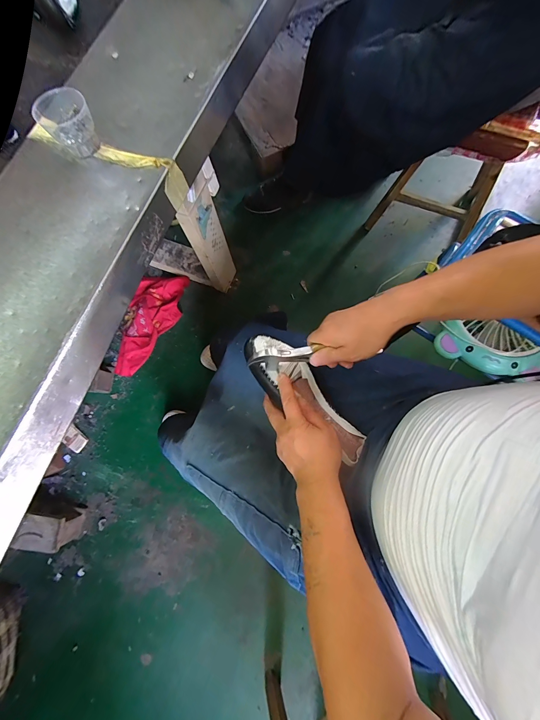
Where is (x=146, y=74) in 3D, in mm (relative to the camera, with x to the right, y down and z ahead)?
(-187, -433, 437)

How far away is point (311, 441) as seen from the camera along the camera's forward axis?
1.239 feet

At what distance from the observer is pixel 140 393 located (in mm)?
1037

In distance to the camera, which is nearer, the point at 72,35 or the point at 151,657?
the point at 72,35

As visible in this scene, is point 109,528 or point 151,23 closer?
point 151,23

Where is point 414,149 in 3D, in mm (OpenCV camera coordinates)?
(362, -528, 724)

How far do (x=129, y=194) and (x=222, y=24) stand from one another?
1.076 feet

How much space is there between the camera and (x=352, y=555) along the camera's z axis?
12.37 inches

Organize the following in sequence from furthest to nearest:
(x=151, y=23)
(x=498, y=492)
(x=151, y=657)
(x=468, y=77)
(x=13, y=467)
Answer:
(x=151, y=657) → (x=468, y=77) → (x=151, y=23) → (x=13, y=467) → (x=498, y=492)

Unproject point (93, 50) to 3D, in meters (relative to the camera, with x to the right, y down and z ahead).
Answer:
(-0.274, -0.483, 0.449)

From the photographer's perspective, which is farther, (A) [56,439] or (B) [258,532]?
(B) [258,532]

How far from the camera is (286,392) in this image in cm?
39.3

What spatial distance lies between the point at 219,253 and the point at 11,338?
645mm

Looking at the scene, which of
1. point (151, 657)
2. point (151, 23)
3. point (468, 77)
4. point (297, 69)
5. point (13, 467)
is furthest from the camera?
point (297, 69)

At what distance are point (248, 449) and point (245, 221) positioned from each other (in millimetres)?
996

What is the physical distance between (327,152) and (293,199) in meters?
0.202

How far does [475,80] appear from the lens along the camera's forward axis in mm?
589

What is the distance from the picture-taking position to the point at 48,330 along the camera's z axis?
349mm

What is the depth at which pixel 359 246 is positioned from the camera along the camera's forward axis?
1148 mm

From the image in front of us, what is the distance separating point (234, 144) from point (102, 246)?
3.857 feet

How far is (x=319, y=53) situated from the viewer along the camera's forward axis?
66.2 cm

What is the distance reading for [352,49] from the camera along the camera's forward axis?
62.3cm

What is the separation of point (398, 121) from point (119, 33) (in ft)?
1.875
